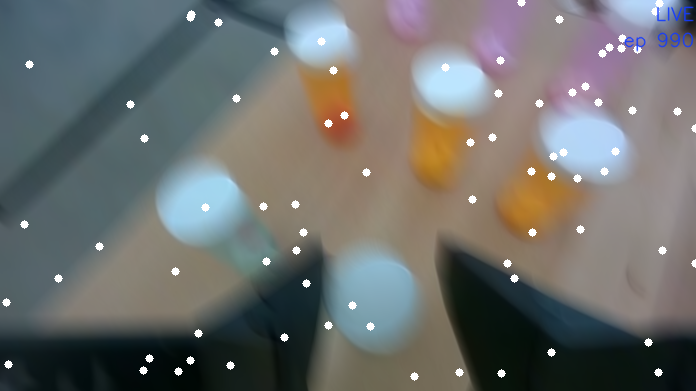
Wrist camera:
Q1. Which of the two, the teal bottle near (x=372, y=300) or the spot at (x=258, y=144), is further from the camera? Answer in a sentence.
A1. Of the teal bottle near (x=372, y=300) and the spot at (x=258, y=144), the one with the larger depth is the spot at (x=258, y=144).

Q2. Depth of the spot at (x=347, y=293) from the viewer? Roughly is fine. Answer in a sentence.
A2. The estimated depth of the spot at (x=347, y=293) from the camera is 4 inches.

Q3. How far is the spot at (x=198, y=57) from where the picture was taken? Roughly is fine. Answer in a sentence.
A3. Seen from the camera, the spot at (x=198, y=57) lies at a depth of 63 inches.

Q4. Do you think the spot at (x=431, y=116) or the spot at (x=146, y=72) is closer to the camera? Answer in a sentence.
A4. Of the spot at (x=431, y=116) and the spot at (x=146, y=72), the camera is closer to the spot at (x=431, y=116).

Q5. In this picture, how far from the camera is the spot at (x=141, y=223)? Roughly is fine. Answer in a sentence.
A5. The spot at (x=141, y=223) sits 7 inches from the camera.

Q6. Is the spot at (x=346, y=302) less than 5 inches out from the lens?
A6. yes

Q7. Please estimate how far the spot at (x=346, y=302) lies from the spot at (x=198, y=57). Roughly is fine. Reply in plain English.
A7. Straight-line distance, the spot at (x=346, y=302) to the spot at (x=198, y=57): 70 inches.

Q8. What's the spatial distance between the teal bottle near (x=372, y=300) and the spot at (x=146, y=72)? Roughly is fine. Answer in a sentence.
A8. The actual distance between the teal bottle near (x=372, y=300) and the spot at (x=146, y=72) is close to 73 inches.

